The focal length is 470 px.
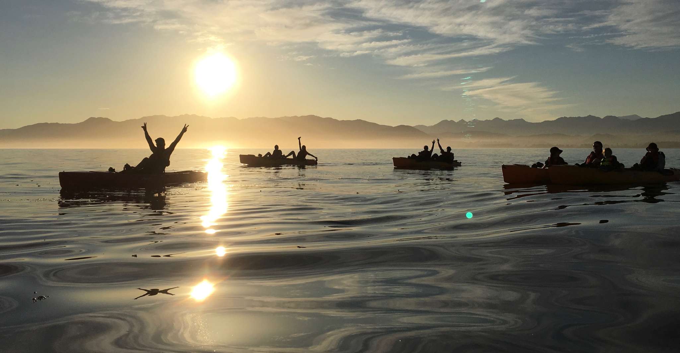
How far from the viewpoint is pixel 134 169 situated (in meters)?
19.3

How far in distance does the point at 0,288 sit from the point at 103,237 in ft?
11.4

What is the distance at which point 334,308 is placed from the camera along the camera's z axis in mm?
4293

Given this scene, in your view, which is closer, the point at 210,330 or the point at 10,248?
the point at 210,330

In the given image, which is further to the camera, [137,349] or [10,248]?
[10,248]

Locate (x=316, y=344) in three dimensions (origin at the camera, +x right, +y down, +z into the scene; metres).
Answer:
(-0.18, 1.25, 3.47)

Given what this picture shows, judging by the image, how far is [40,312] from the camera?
165 inches

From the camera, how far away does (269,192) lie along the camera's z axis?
1869cm

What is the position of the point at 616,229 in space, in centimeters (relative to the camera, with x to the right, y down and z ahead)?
(456, 87, 773)

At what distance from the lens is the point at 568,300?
4.34 metres

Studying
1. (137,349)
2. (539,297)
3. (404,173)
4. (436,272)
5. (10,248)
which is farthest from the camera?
(404,173)

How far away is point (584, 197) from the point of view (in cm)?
1339

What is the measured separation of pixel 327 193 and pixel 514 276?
13224mm

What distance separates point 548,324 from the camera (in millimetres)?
3773

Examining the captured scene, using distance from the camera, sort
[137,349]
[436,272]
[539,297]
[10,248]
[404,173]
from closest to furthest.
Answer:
1. [137,349]
2. [539,297]
3. [436,272]
4. [10,248]
5. [404,173]

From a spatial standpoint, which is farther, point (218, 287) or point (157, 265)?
point (157, 265)

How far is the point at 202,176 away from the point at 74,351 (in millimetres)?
20279

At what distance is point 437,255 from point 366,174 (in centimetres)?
2651

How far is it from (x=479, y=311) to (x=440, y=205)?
373 inches

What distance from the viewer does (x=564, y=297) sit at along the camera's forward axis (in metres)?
4.43

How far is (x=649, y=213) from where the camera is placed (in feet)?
31.3

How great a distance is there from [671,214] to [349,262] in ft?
23.7

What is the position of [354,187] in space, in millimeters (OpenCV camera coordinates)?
(665, 516, 21141)
